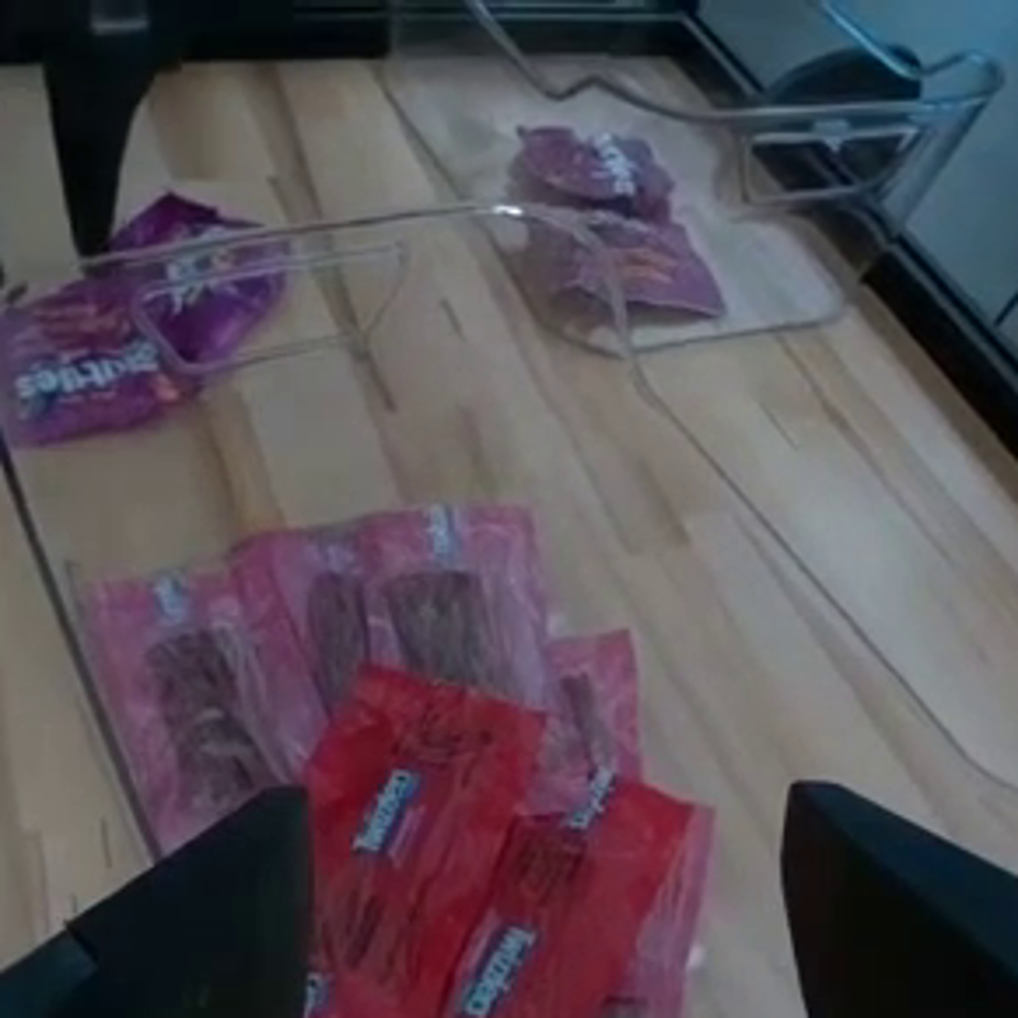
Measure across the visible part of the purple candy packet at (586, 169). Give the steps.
True size ~ 7.2 cm
Opposite edges: (518, 159), (674, 183)
Size in pixels = sqrt((674 - 518)**2 + (183 - 159)**2) = 158 px
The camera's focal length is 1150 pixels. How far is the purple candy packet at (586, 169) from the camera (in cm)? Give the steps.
Distance from the camera = focal length * true size / size in pixels = 1150 * 7.2 / 158 = 52.4 cm
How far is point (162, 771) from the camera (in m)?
0.308
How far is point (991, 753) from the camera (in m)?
0.356
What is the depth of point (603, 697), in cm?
33.0
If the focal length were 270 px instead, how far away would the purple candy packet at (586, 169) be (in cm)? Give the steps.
Distance from the camera = focal length * true size / size in pixels = 270 * 7.2 / 158 = 12.3 cm
